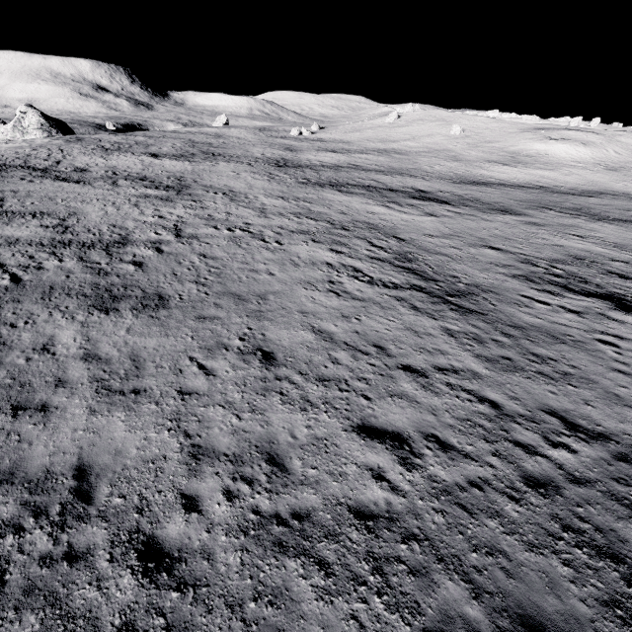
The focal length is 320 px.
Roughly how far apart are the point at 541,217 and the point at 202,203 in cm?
3184

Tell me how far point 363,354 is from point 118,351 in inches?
330

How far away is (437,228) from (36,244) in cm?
2669

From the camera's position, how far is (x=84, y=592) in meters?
5.28

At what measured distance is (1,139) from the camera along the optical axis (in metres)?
58.8

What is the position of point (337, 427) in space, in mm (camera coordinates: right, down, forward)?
(568, 2975, 8461)

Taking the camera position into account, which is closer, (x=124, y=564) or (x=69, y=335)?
(x=124, y=564)

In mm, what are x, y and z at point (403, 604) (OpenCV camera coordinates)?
(1460, 4824, 5277)

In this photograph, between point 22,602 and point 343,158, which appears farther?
point 343,158

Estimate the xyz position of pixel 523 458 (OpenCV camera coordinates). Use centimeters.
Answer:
(522, 358, 793)

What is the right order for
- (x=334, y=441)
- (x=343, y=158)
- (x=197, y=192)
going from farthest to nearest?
(x=343, y=158) > (x=197, y=192) > (x=334, y=441)

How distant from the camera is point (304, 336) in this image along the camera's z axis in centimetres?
1199

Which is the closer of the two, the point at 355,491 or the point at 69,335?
the point at 355,491

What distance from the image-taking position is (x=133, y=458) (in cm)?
738

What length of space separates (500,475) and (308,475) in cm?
455

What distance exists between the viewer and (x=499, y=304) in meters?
15.1

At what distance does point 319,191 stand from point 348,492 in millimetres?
32763

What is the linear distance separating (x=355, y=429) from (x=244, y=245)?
47.2ft

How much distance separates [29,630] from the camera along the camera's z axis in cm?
484

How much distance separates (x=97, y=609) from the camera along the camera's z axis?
5086 millimetres

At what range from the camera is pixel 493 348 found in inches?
474

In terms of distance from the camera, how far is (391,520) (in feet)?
21.3

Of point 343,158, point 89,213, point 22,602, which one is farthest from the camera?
point 343,158
